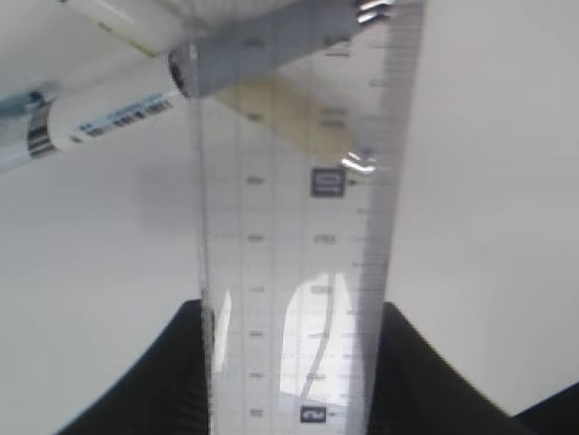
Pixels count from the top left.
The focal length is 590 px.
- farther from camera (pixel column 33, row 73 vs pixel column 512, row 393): pixel column 512, row 393
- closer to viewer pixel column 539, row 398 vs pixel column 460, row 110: pixel column 460, row 110
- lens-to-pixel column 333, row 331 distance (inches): 4.2
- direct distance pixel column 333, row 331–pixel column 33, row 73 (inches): 3.8
